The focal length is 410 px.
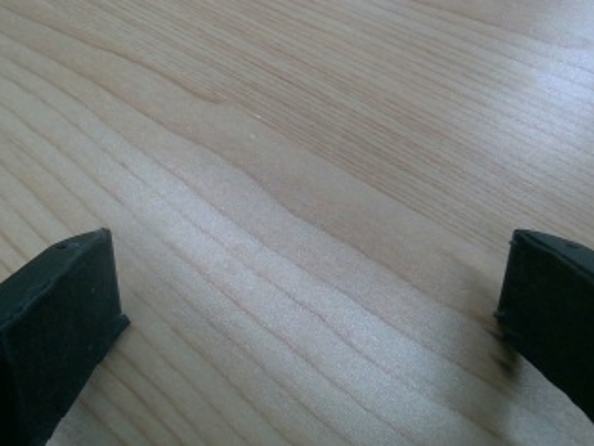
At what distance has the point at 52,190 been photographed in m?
0.110

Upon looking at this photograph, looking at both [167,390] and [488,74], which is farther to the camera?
[488,74]

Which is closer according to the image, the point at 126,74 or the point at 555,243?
the point at 555,243

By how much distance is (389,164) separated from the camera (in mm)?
119

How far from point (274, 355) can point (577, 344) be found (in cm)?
5.7

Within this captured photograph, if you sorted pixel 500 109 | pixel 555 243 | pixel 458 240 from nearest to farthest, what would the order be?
pixel 555 243 < pixel 458 240 < pixel 500 109

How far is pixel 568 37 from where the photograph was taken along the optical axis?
0.147 meters

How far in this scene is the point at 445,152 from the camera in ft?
0.399

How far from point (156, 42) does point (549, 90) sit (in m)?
0.130

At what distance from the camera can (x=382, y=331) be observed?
9.7cm

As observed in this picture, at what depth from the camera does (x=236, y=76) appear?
0.132 m

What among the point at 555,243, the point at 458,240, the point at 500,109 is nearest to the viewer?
the point at 555,243

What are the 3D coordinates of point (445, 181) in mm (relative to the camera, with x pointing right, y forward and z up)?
(41, 117, 12)

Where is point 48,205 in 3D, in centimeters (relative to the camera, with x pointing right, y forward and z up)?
(-6.7, 10.8, 0.5)

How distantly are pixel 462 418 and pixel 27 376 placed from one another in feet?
0.271

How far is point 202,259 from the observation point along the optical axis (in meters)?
0.103

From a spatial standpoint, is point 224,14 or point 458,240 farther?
point 224,14

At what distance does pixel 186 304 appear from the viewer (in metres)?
0.097

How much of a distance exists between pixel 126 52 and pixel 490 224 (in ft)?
0.411

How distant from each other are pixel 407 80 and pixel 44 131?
0.113m

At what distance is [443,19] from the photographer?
14.9cm

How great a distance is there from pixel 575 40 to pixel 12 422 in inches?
7.37

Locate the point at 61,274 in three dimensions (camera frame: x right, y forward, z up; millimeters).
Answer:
(-38, 65, -8)
